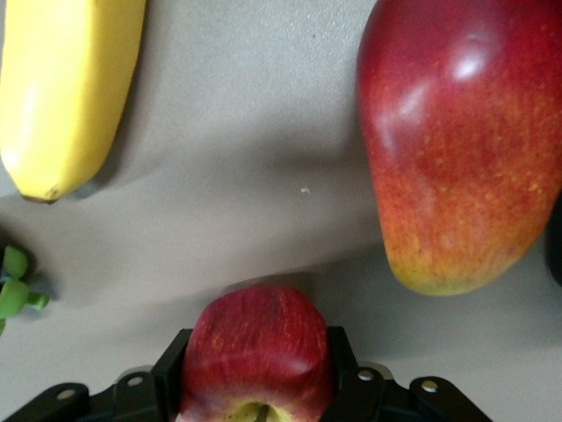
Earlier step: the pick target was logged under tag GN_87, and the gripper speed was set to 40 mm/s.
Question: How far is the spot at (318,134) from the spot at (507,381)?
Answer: 0.168 m.

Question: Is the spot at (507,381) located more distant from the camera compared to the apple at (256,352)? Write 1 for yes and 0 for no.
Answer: 1

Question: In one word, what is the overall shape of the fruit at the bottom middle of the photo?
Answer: Round

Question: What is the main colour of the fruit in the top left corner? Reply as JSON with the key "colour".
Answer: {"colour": "yellow"}

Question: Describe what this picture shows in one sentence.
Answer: A red apple sits between the black fingers of a gripper, with part of a banana, a large red and yellow mango-like fruit and a bit of something green on a grey surface.

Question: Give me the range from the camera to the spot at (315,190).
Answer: 0.156 m.

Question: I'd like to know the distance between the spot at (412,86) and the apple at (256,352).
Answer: 0.100 m.

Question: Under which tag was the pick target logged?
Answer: The pick target was logged under tag GN_87.

